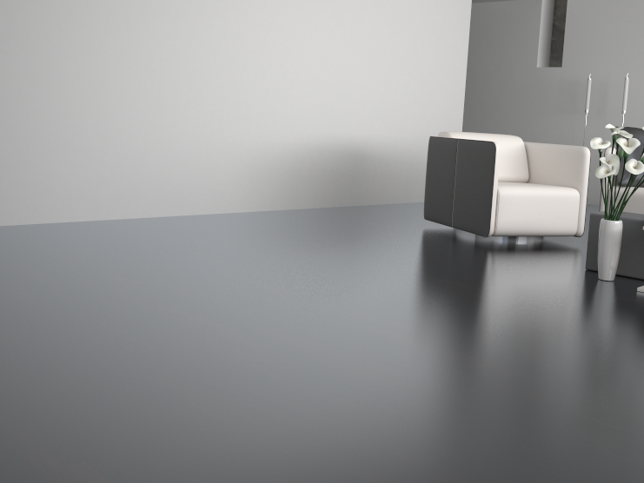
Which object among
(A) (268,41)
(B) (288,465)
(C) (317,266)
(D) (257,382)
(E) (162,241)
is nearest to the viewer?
(B) (288,465)

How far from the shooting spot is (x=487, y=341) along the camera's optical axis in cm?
265

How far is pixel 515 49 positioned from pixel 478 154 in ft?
14.2

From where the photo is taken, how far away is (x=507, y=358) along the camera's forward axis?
97.5 inches

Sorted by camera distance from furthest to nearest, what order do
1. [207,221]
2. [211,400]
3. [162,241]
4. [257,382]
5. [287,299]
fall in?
[207,221], [162,241], [287,299], [257,382], [211,400]

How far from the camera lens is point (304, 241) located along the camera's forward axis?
15.0 feet

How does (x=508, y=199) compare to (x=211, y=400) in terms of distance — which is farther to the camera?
(x=508, y=199)

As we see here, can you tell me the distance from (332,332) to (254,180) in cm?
328

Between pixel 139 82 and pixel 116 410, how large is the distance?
349 centimetres

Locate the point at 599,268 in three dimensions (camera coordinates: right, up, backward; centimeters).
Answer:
(142, -14, -390)

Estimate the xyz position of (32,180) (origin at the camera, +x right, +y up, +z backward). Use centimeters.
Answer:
(-172, 37, -459)

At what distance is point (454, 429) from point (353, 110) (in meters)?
4.85

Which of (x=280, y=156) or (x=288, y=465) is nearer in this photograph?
(x=288, y=465)

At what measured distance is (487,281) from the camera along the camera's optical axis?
3.71 m

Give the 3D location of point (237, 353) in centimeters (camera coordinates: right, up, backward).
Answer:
(-26, -34, -238)

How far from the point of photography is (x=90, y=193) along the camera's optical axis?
4.88 metres

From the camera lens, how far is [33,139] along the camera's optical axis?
4552 mm

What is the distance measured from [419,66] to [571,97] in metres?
2.23

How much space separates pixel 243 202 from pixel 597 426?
4109 millimetres

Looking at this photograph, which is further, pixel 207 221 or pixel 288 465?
pixel 207 221

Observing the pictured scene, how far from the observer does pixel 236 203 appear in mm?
5728

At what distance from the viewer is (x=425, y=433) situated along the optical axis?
1850mm

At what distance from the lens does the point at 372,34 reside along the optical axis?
21.3 feet
